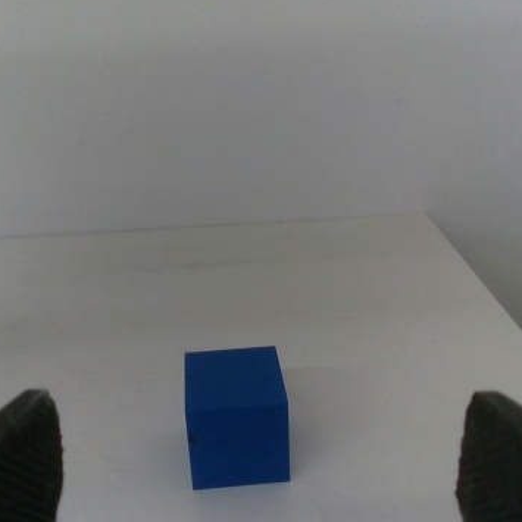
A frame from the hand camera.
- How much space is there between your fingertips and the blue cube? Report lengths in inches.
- Roughly 7.8 inches.
